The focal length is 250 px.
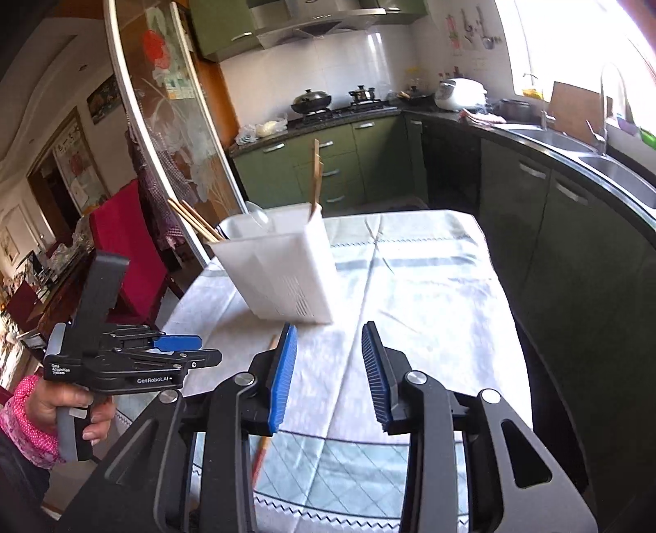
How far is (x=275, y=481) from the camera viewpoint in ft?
0.643

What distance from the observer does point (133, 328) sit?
0.207m

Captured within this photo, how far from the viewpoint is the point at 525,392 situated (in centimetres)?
19.3

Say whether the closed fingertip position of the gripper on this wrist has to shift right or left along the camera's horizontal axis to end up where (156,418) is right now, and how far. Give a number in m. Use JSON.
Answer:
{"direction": "left", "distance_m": 0.052}

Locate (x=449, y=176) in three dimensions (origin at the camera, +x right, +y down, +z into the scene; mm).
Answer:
(685, -520, 1204)

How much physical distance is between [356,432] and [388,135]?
1820 mm

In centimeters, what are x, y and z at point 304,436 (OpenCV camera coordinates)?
(-2.4, 18.3, 23.4)

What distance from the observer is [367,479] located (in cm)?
18.2

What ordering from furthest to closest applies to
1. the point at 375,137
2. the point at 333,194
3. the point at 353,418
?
the point at 333,194 > the point at 375,137 > the point at 353,418

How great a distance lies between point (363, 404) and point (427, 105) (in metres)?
1.901

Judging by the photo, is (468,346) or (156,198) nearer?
(468,346)

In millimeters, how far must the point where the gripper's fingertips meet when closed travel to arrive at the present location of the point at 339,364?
187

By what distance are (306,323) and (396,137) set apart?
1.696m

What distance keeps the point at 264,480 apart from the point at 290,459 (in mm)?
42

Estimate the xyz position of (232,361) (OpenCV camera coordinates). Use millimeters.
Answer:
(-138, 134, 339)

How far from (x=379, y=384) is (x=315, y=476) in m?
0.208

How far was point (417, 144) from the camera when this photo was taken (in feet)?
4.828

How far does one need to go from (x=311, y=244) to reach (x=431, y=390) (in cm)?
21.0

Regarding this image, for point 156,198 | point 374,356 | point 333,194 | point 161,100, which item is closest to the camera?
point 374,356

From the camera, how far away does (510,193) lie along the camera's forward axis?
2.443 ft

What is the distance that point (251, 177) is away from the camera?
170.4cm

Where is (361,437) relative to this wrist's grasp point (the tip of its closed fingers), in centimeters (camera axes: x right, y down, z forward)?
(3.6, 13.8, 9.2)

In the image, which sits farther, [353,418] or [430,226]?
[430,226]

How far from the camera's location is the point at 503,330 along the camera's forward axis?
0.857 ft

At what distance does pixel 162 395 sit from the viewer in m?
0.064

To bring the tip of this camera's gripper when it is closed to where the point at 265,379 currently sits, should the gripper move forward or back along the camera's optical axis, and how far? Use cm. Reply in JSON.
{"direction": "back", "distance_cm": 4.8}
